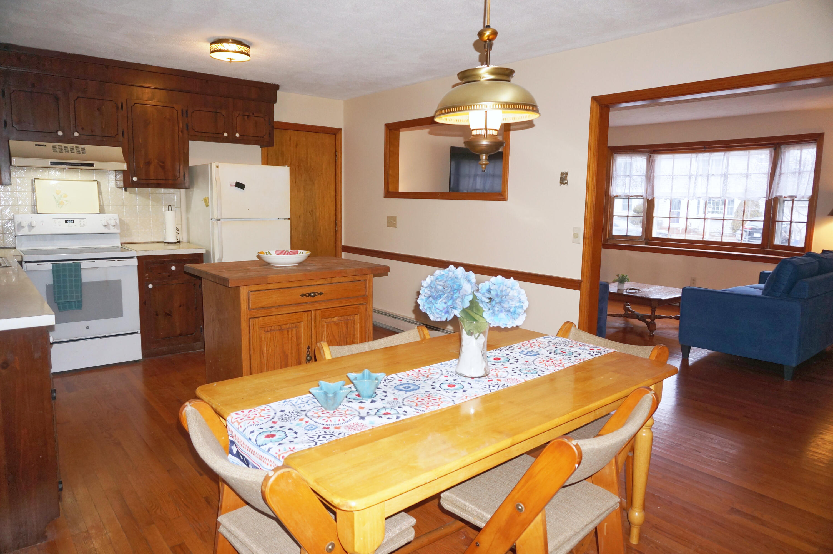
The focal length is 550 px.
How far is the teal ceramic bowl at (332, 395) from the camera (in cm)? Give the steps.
Edges: (319, 402), (343, 380)
True span ~ 9.9 cm
Span in pixels = sqrt((343 - 319)**2 + (402 - 380)**2) = 33 px
Distance = focal length * true span / span in pixels = 550 * 9.9 / 33 = 165.0 cm
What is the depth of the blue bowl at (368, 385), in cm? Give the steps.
Edges: (346, 375), (385, 375)
True span ~ 12.3 cm
Span in pixels = 385 - 346 = 39 px
Distance = focal length * true span / span in pixels = 550 * 12.3 / 39 = 173.5 cm
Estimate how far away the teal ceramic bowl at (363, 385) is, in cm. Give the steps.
Edges: (346, 375), (385, 375)
True span ~ 12.3 cm
Span in pixels = 385 - 346 = 39 px
Distance = focal length * true span / span in pixels = 550 * 12.3 / 39 = 173.5 cm
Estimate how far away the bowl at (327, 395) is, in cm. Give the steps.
Edges: (319, 403), (344, 381)
True span ~ 10.0 cm
Span in pixels = sqrt((344 - 319)**2 + (403 - 381)**2) = 33 px
Distance = focal length * true span / span in pixels = 550 * 10.0 / 33 = 166.7 cm
